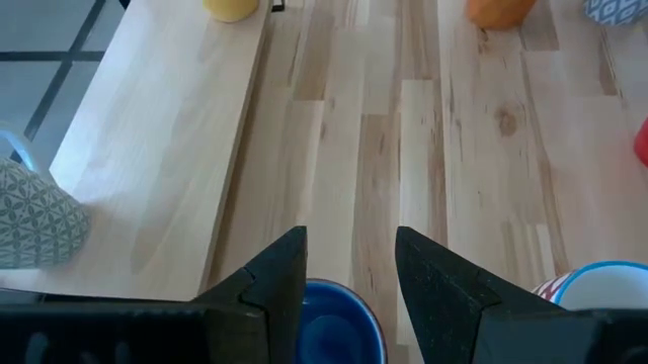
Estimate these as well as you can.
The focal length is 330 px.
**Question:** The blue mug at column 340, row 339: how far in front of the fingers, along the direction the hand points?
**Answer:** 0.110 m

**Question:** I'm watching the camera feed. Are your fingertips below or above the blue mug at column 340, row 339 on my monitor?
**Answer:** above

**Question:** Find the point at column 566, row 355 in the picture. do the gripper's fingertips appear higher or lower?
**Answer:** higher

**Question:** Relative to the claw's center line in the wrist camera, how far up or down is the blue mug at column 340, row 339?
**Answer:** down by 0.153 m

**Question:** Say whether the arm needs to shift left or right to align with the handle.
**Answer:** left

